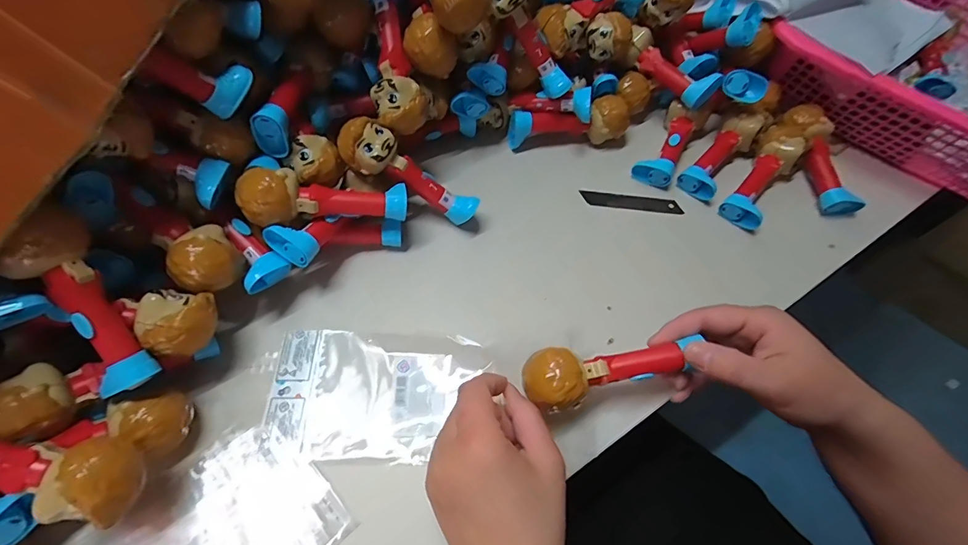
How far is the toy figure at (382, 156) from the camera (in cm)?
36.5
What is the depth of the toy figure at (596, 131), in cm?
44.2
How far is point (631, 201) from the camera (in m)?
0.424
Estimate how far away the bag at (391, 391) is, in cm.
31.9
